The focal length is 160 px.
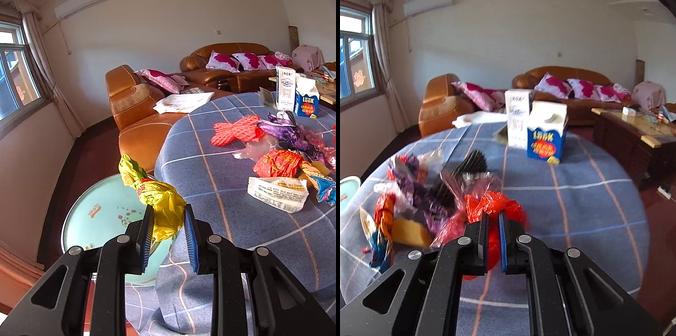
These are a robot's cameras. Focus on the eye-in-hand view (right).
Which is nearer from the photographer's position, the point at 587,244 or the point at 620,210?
the point at 587,244

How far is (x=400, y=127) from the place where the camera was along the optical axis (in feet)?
6.836

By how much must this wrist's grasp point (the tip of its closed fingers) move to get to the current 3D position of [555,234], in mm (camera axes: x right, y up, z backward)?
(73, -42, -49)

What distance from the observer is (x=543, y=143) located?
301 millimetres

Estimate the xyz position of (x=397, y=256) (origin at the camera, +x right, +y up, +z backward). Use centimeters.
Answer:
(-13.9, -11.5, -14.5)

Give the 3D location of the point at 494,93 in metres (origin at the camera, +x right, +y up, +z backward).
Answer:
(-0.135, 0.840, -1.673)

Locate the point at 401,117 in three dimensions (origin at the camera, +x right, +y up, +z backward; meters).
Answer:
(-1.679, 0.824, -2.059)

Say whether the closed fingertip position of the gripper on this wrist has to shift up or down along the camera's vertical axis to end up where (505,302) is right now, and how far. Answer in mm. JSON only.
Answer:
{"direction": "down", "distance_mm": 86}

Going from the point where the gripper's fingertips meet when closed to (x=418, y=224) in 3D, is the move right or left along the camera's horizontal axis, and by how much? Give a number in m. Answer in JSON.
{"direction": "left", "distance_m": 0.094}

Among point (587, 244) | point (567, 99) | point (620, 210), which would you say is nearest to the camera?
point (587, 244)

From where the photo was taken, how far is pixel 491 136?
0.419 meters

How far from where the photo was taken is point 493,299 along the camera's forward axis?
0.375ft

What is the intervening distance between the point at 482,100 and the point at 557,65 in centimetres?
193.2

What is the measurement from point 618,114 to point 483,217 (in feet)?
5.562

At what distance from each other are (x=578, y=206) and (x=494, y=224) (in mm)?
150

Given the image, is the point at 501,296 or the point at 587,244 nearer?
the point at 501,296

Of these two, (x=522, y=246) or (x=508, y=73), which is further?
(x=508, y=73)

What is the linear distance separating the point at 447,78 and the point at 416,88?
1207mm

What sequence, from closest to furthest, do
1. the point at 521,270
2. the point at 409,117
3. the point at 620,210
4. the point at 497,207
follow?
the point at 521,270, the point at 497,207, the point at 620,210, the point at 409,117

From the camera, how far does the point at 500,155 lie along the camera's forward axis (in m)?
0.341

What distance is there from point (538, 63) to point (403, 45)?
7.600ft

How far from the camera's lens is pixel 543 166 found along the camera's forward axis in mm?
299

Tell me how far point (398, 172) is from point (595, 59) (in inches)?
143.80

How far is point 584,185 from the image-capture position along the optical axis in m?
0.242

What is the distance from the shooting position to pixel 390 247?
12.1cm

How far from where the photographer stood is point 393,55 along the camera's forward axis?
1.604 metres

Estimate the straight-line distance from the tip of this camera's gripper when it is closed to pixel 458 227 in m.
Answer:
0.035
